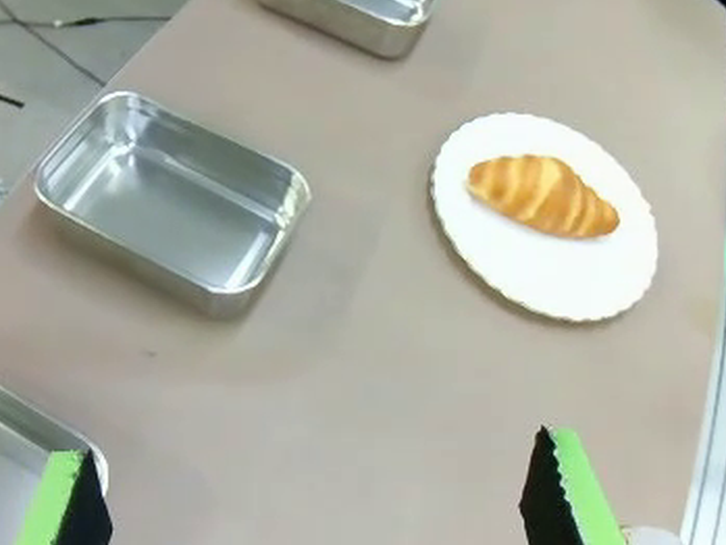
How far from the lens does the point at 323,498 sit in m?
0.49

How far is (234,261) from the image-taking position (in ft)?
1.88

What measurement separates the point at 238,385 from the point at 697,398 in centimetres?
39.9

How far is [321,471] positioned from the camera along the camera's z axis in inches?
19.85

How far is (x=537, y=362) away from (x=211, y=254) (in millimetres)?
272

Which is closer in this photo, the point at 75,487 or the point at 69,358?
the point at 75,487

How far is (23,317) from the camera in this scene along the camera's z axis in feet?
1.65

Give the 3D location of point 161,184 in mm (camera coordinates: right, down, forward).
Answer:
(-162, -72, 593)

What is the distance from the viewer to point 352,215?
626 millimetres

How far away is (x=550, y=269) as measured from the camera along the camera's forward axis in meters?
0.64

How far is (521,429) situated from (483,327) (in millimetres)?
88

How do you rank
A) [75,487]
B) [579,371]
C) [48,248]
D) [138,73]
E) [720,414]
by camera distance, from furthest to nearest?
1. [720,414]
2. [138,73]
3. [579,371]
4. [48,248]
5. [75,487]

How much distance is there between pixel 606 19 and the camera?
0.89 m

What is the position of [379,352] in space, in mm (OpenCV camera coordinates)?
(13, 60, 565)

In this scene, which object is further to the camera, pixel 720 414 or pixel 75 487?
pixel 720 414

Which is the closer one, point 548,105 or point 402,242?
point 402,242

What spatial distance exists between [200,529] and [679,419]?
1.323ft

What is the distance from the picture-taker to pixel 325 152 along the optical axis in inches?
25.74

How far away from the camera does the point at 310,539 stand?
0.48 meters

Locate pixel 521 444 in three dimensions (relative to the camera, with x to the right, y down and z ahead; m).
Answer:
(0.121, 0.129, 0.554)

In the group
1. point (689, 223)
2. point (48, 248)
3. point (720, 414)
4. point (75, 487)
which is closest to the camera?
point (75, 487)

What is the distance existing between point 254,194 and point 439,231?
6.32 inches

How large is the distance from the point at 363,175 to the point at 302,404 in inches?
8.67
